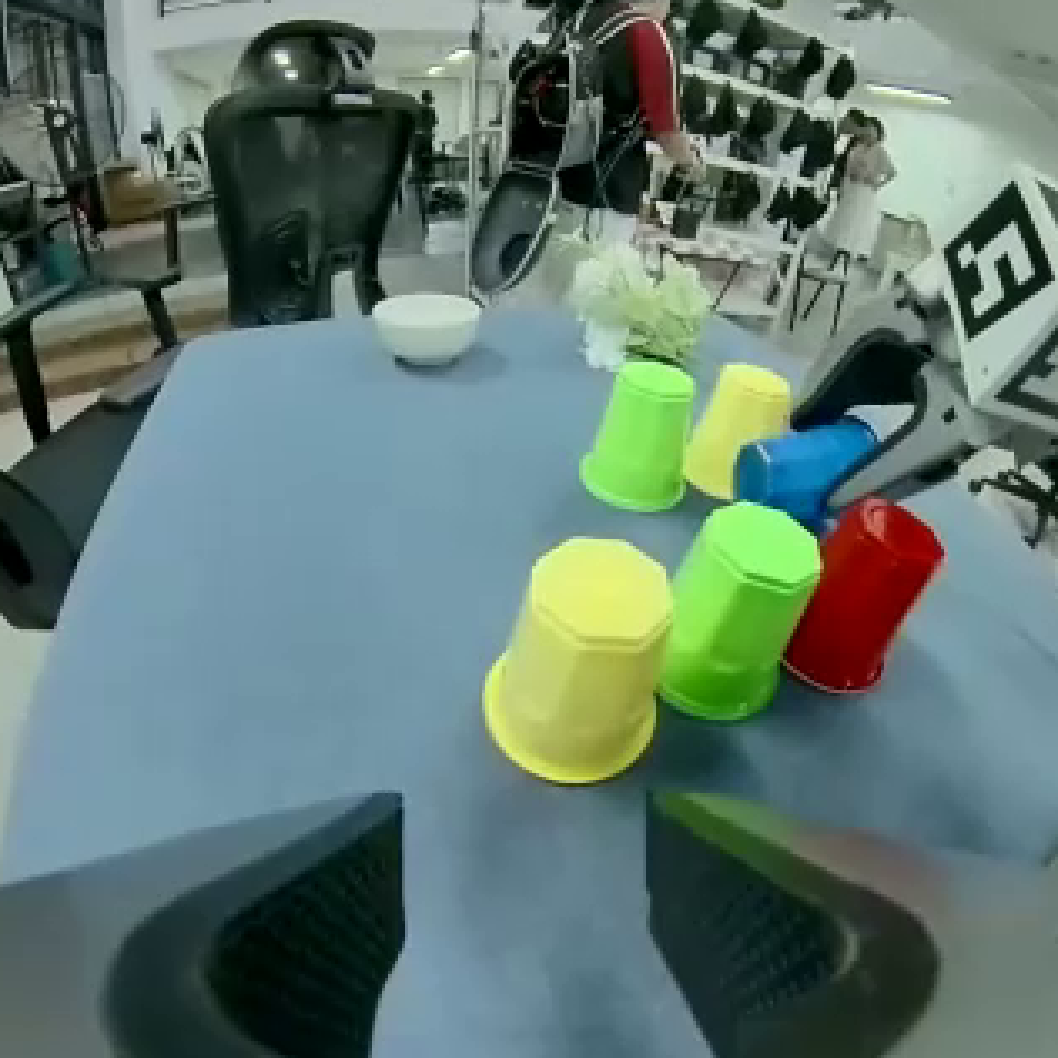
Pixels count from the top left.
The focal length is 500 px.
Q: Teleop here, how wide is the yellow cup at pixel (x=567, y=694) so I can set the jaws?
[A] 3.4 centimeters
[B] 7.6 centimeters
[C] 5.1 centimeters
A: [C]
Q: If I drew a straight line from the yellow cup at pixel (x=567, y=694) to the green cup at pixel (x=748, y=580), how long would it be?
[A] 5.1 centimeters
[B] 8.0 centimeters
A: [B]
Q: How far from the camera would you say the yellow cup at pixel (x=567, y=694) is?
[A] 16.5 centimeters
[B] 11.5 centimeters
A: [A]
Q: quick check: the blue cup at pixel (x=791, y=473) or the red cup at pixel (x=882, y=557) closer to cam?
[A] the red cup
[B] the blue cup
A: [A]
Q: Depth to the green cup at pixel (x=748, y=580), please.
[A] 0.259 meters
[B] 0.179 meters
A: [B]
